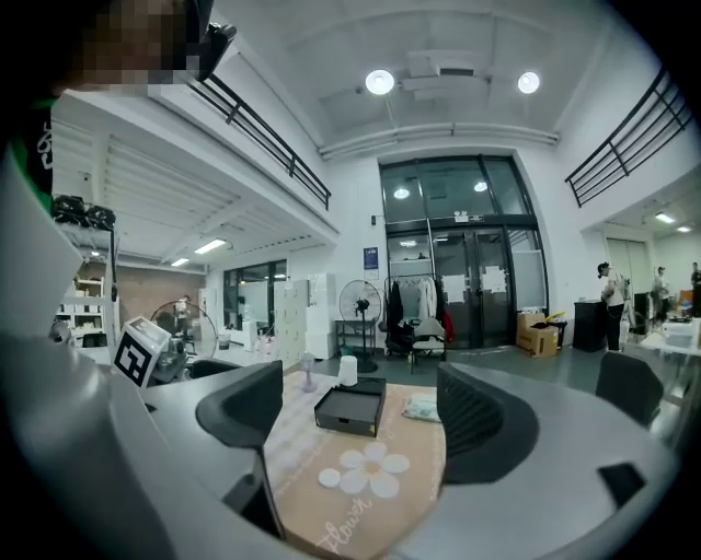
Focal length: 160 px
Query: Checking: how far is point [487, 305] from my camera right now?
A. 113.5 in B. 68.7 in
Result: A
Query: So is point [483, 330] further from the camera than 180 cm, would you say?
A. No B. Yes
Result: B
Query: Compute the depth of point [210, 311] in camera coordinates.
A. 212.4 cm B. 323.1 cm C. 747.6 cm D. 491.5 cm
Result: D
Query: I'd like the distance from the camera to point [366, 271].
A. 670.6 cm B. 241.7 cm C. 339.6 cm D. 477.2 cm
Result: C
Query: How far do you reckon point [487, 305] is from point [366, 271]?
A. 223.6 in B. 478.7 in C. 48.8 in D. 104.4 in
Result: D
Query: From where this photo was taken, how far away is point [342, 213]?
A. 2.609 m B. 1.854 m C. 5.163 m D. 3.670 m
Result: D
